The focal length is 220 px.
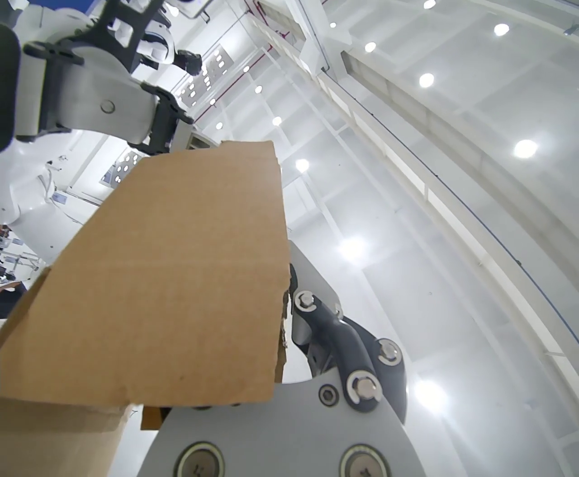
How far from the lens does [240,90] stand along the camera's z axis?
26.546 feet

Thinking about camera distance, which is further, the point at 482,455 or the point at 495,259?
the point at 495,259

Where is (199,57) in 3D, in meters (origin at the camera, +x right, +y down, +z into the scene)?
(-0.764, -1.728, 1.901)

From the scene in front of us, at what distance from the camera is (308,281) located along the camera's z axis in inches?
3.83

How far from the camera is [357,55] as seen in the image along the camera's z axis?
5.307 meters

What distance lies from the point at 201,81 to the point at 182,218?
33.770 ft

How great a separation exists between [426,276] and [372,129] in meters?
3.406

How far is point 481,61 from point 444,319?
488.0 cm

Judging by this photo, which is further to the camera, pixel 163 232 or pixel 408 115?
pixel 408 115

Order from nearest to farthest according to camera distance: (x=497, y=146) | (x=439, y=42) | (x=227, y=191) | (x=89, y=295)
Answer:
(x=89, y=295) → (x=227, y=191) → (x=497, y=146) → (x=439, y=42)

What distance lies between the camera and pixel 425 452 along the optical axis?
2754mm

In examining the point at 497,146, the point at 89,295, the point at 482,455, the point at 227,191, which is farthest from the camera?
the point at 497,146

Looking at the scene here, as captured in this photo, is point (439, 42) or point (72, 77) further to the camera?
point (439, 42)

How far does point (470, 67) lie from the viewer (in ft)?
12.223

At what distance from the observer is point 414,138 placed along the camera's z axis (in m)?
4.676

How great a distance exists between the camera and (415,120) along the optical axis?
182.00 inches

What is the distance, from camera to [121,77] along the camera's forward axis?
132mm

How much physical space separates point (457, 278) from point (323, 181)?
3767mm

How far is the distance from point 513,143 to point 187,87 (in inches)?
381.49

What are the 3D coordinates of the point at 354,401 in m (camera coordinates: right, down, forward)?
(0.019, 0.042, 0.056)

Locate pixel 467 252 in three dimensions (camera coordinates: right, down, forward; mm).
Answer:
(3503, 152, 3927)

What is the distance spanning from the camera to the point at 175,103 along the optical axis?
15.0cm

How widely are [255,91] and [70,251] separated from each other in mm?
9577
